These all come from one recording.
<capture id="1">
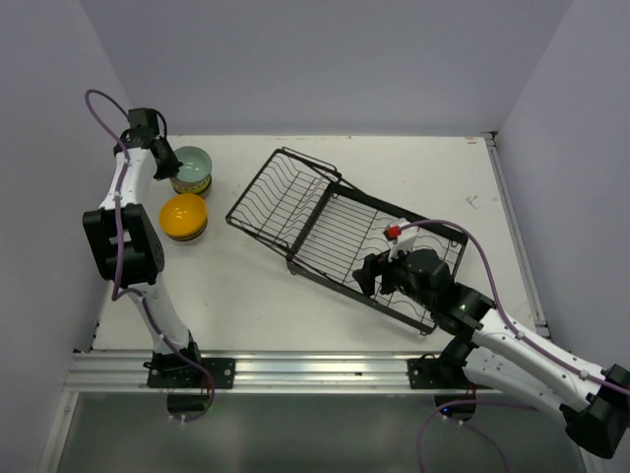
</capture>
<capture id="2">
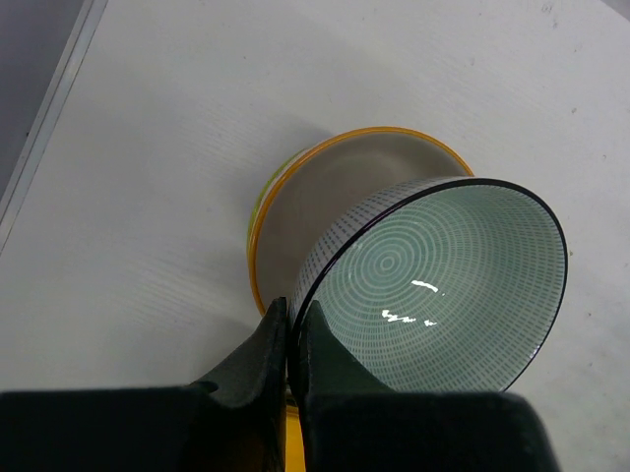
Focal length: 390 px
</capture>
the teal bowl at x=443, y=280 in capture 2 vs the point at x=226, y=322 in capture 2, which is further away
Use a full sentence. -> Of the teal bowl at x=443, y=280 in capture 2 and the point at x=226, y=322 in capture 2, the one with the larger depth is the point at x=226, y=322 in capture 2.
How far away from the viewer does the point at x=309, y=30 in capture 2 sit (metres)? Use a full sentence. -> The point at x=309, y=30 in capture 2 lies at roughly 0.244 m from the camera.
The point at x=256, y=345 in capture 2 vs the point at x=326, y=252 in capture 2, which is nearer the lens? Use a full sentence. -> Between the point at x=256, y=345 in capture 2 and the point at x=326, y=252 in capture 2, the one that comes first in depth is the point at x=256, y=345 in capture 2.
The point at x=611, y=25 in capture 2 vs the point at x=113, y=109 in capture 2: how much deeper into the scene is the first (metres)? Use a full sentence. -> The difference in camera distance, the point at x=611, y=25 in capture 2 minus the point at x=113, y=109 in capture 2, is 0.038 m.
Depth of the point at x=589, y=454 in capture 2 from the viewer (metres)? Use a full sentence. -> The z-distance from the camera to the point at x=589, y=454 in capture 2 is 0.337 m.
